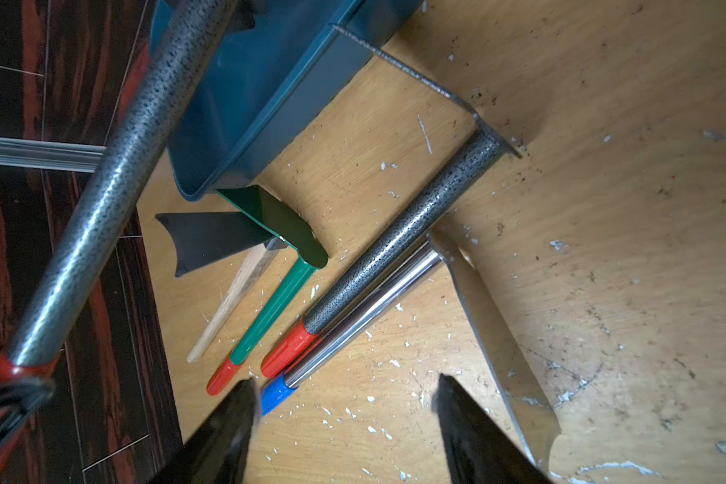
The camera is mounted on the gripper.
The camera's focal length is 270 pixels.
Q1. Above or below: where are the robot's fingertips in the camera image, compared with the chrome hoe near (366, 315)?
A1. below

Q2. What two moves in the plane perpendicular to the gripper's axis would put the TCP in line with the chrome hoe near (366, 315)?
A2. 2.2 centimetres to the right, then 7.2 centimetres down

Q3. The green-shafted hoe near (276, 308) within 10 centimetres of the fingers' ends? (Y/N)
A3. N

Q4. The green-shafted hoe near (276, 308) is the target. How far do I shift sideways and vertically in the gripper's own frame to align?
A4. 7.5 centimetres to the left, then 12.8 centimetres down

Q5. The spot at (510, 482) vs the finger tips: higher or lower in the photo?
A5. lower

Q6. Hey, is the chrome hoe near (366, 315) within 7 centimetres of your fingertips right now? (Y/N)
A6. N

